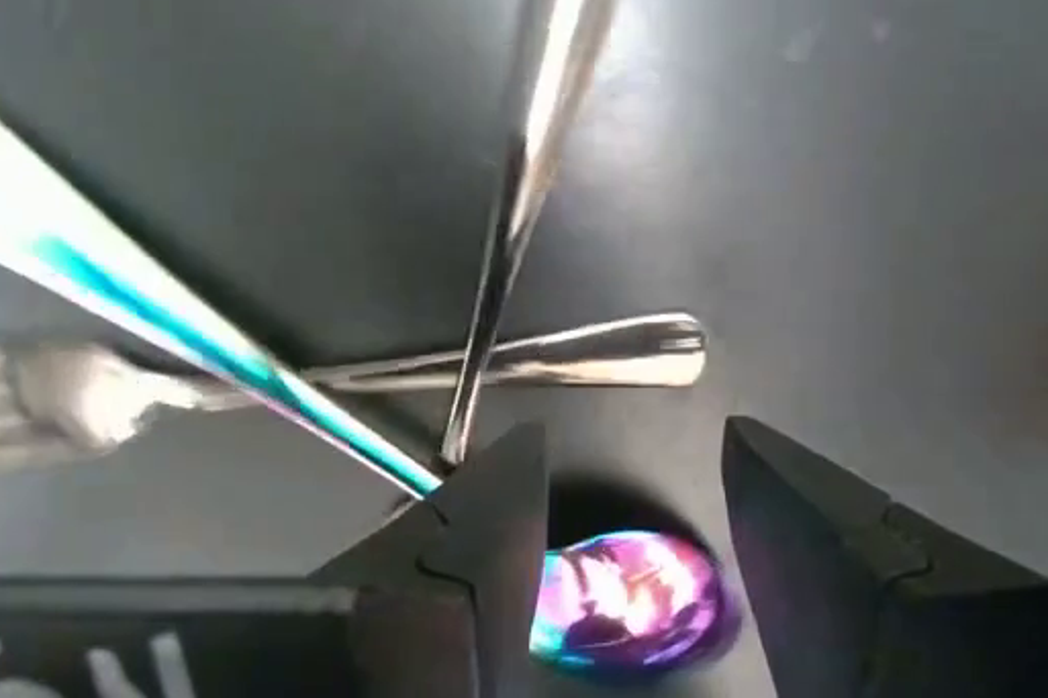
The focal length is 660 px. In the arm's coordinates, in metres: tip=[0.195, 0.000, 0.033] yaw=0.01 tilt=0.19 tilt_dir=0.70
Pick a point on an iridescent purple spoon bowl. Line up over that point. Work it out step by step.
Iridescent purple spoon bowl: pixel (632, 609)
Where the gripper would land: (594, 378)
Offset right in the image ~ 0.008 m
Offset up in the image ~ -0.056 m
Image right, in the arm's axes = (cos(yaw), sin(yaw)) = (cos(0.01), sin(0.01)) = (1.000, 0.010)
Image up, in the arm's axes = (-sin(yaw), cos(yaw)) = (-0.010, 1.000)
Move = offset right * image right + offset up * image up = 0.008 * (1.000, 0.010) + (-0.056) * (-0.010, 1.000) = (0.009, -0.056) m
New position = tip + move = (0.195, 0.000) + (0.009, -0.056) = (0.204, -0.056) m
Length of the move = sqrt(0.009**2 + (-0.056)**2) = 0.057 m
Lined up before moving (within 0.02 m)? 0.057 >= 0.02, so no
